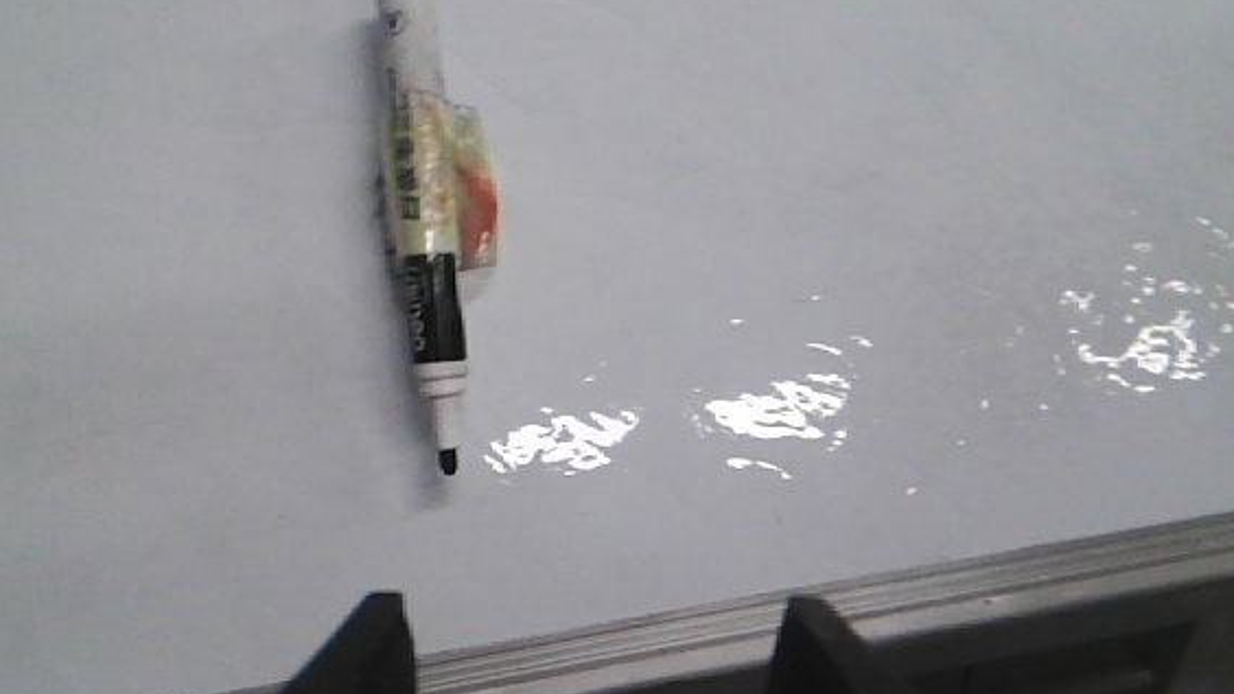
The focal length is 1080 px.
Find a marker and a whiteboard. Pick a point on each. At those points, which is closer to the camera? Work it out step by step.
Marker: at (421, 178), depth: about 26.8 cm
Whiteboard: at (895, 270), depth: about 31.3 cm
Compare the depths: 26.8 < 31.3
Answer: marker
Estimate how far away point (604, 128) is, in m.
0.30
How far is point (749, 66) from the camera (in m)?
0.31
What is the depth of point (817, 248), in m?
0.31
